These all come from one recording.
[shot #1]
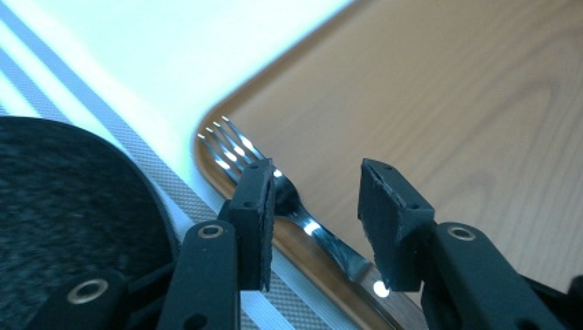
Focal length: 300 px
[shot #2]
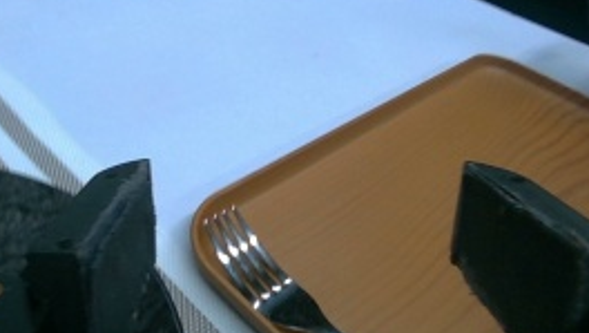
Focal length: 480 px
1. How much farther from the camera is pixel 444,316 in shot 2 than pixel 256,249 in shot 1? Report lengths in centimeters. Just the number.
14.8
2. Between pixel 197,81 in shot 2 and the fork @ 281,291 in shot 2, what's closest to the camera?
fork @ 281,291 in shot 2
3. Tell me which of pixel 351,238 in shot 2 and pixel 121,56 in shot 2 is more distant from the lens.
pixel 121,56 in shot 2
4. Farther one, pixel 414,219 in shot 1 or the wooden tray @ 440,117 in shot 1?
wooden tray @ 440,117 in shot 1
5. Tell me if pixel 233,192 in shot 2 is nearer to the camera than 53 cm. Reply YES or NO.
YES
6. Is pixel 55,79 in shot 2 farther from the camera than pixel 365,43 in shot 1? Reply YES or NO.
YES
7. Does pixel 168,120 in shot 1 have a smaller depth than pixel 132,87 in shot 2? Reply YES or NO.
YES
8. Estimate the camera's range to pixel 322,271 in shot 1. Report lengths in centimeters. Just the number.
14.5
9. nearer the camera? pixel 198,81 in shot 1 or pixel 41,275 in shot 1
pixel 41,275 in shot 1
